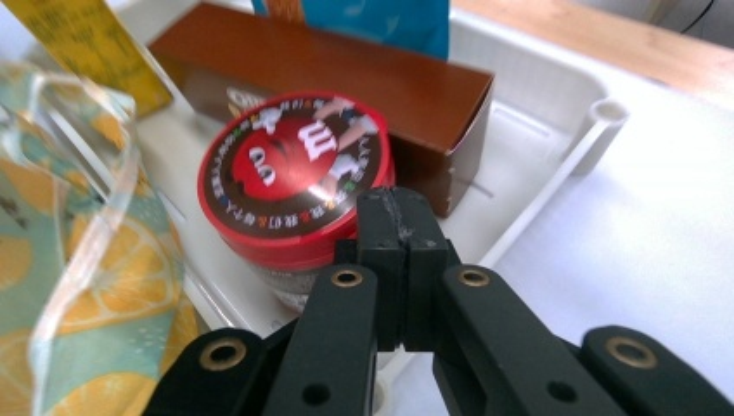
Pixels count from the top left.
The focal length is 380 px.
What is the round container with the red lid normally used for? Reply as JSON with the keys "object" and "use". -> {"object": "round container with a red lid", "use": "holding candy"}
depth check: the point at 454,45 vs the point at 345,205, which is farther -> point at 454,45
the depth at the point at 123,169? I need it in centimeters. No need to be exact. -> 14
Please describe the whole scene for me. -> A black gripper reaches toward a white tray holding a round tub with a red lid and a brown box. A blue package and a yellow item are near the back, and something with a pattern of orange slices lies on the left. The surface to the right of the tray is pale and clear.
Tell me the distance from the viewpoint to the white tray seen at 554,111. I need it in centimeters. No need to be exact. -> 21
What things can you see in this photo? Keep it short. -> A round red-lidded tub, a brown box, a white tray, a blue package, a yellow item, an orange-patterned bag or cloth, and a black gripper.
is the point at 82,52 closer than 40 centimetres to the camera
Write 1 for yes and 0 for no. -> 1
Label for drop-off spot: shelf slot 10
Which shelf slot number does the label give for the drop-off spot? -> Slot 10
